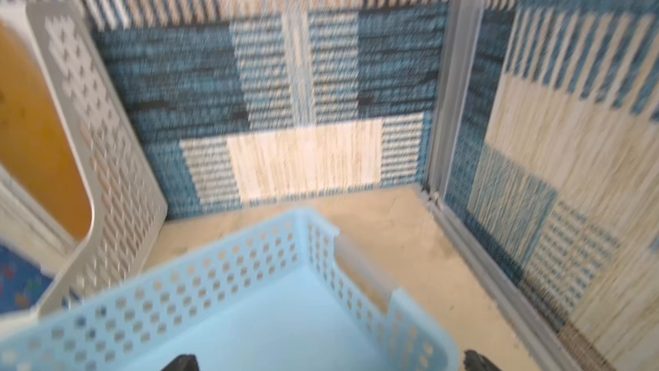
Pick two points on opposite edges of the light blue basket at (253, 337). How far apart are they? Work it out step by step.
True size ~ 33.5 cm
Edges: (11, 337), (449, 337)
Size in the image = 449 - 11 = 438 px
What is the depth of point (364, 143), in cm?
48.7
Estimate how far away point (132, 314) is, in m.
0.261
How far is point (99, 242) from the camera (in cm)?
30.3
